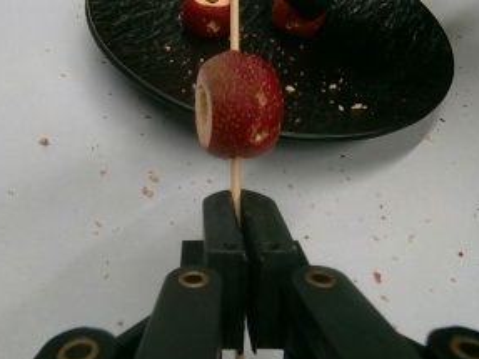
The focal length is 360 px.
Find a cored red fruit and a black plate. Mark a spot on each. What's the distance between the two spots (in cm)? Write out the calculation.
Cored red fruit: at (239, 87), depth ≈ 7.9 cm
Black plate: at (369, 72), depth ≈ 20.2 cm
Gap in the image plane ≈ 9.9 cm
Depth gap = 20.2 − 7.9 = 12.3 cm
Distance = √(gap in the image plane² + depth gap²) = √(9.9² + 12.3²) = 15.8 cm
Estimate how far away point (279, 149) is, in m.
0.18
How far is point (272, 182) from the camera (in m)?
0.17
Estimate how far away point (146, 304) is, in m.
0.13
